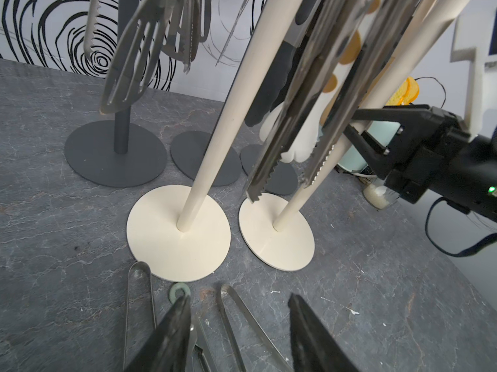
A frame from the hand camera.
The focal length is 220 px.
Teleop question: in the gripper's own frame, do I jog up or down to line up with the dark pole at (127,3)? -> up
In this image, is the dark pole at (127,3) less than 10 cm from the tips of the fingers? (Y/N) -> N
